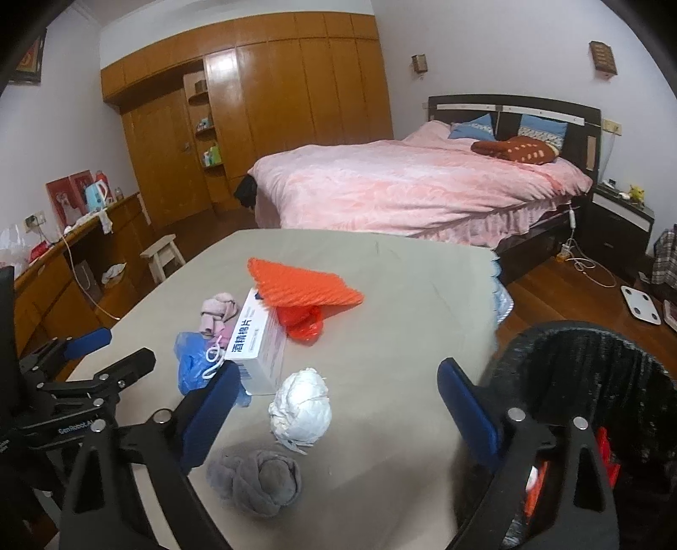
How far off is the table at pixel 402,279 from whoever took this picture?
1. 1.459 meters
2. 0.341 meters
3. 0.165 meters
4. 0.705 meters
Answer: 2. 0.341 meters
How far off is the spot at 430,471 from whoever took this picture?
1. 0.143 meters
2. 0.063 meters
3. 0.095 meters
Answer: 1. 0.143 meters
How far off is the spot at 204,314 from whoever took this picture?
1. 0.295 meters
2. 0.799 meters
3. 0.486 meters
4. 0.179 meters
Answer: 1. 0.295 meters
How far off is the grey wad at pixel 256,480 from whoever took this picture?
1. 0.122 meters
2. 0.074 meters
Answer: 1. 0.122 meters
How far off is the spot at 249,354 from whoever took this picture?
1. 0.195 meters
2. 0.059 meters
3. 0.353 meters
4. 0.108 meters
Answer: 1. 0.195 meters
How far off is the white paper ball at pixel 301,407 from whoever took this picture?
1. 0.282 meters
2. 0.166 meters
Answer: 2. 0.166 meters
